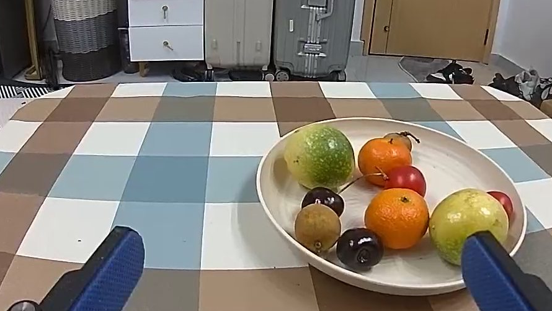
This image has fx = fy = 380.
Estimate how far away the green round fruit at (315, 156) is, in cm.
27.7
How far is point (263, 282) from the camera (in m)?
0.209
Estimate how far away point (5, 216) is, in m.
0.212
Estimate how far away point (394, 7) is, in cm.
223.1
